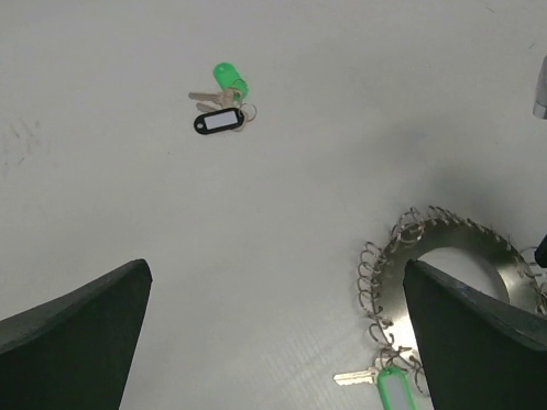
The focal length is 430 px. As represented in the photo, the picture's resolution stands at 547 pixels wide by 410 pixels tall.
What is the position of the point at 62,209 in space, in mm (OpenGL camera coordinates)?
(-180, -4, -369)

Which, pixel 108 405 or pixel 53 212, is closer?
pixel 108 405

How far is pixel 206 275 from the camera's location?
13.87 inches

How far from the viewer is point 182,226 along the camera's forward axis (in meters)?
0.37

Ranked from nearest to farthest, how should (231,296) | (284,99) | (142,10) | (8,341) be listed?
(8,341) → (231,296) → (284,99) → (142,10)

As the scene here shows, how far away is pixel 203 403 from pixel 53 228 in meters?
0.19

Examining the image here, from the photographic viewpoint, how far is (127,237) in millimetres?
362

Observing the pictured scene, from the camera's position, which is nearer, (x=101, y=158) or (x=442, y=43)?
(x=101, y=158)

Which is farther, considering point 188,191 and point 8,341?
point 188,191

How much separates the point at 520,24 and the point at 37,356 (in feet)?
1.98

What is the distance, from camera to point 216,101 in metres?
0.43

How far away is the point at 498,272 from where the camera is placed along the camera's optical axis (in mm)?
371

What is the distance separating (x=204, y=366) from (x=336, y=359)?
101 millimetres

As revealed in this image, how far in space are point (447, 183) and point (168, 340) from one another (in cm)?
28.7

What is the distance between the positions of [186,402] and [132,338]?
8.09 inches

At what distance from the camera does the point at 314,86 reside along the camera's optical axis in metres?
0.45

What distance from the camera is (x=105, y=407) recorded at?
0.11m

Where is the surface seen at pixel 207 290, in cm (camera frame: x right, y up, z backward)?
(-5.3, -6.9, -34.7)

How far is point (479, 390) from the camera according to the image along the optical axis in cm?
9.3

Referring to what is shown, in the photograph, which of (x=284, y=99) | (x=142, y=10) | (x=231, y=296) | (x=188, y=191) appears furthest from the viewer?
(x=142, y=10)

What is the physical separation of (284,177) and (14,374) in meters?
0.33

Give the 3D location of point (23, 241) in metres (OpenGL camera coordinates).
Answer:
(-0.205, -0.030, -0.354)

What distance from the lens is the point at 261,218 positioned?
14.91 inches
